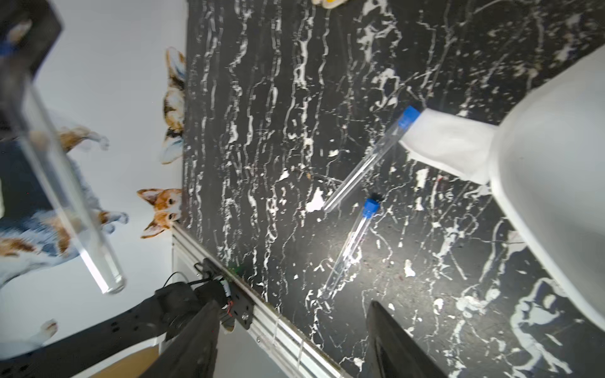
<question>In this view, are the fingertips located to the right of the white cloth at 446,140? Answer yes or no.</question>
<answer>No</answer>
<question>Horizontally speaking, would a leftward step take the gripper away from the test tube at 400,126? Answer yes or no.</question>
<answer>Yes</answer>
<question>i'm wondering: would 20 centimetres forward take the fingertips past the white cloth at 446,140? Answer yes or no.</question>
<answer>Yes</answer>
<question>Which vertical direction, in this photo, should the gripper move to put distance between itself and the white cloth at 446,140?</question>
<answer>down</answer>
